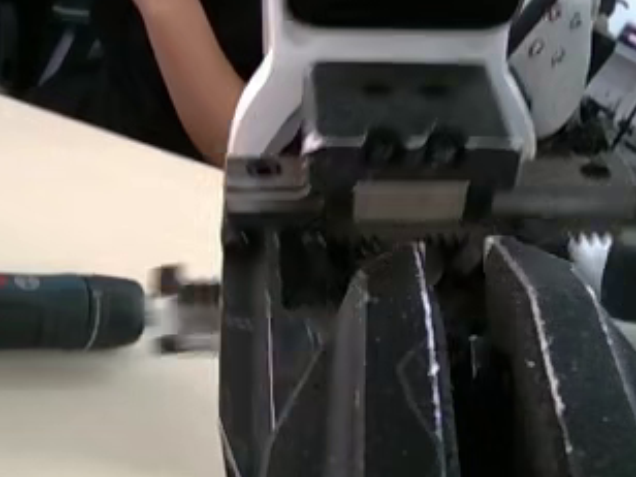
(1) How far is the point at (x=238, y=259) from where the picture was taken? (Unit: millimeters) A rough figure will do.
Solution: 143mm
(2) Say the depth of the point at (x=347, y=319). (Unit: millimeters) A rough figure will do.
Solution: 75mm
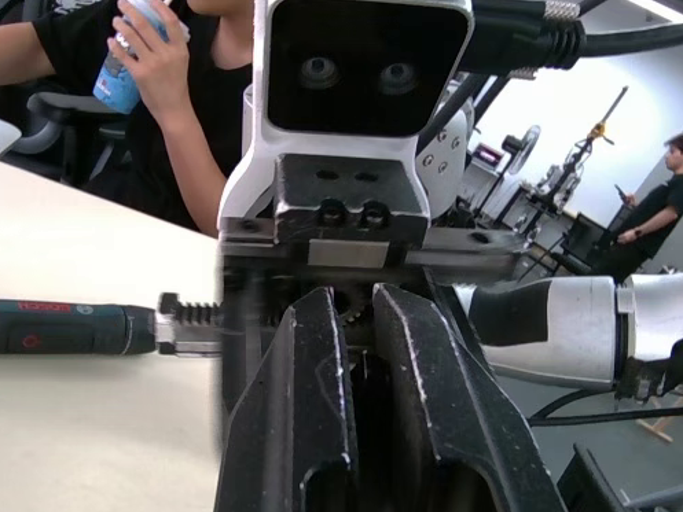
(3) How far is the point at (x=48, y=352) from where the picture was taken? (Unit: millimeters) A rough figure will do.
Solution: 362mm
(4) Say the depth of the point at (x=388, y=45). (Unit: millimeters) A rough figure will do.
Solution: 117mm
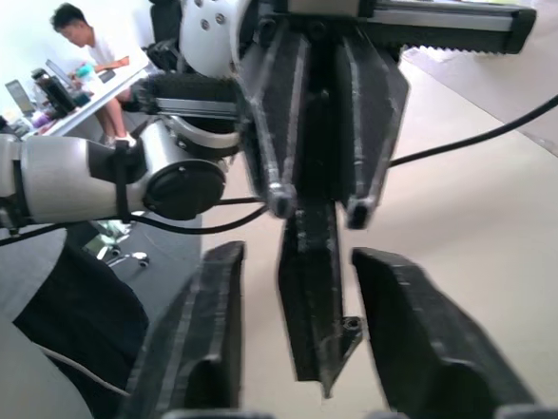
(5) How far is the point at (x=194, y=44) from where the picture was taken? (Unit: millimeters) A rough figure will do.
Solution: 198mm
(6) Say the depth of the point at (x=494, y=38). (Unit: millimeters) A rough figure will do.
Solution: 100mm
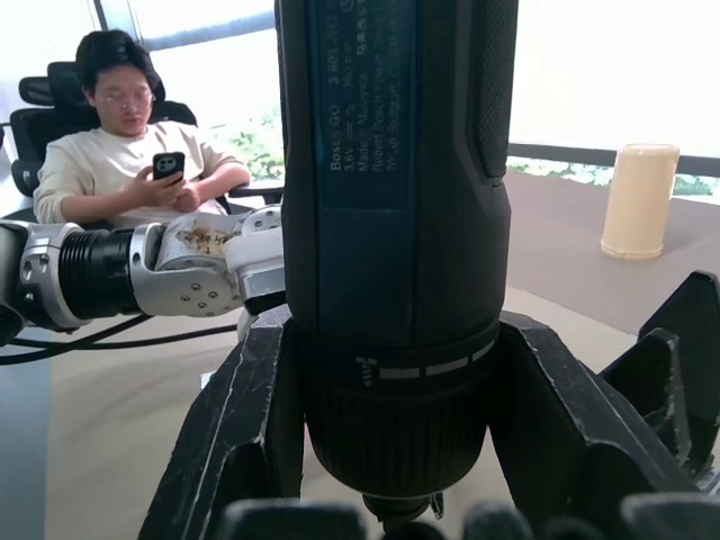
(7) How far is the point at (x=536, y=365) from where the picture was taken? (Unit: millimeters) A rough figure will do.
Solution: 68mm
(8) Say the depth of the point at (x=108, y=261). (Unit: millimeters) A rough figure will do.
Solution: 258mm
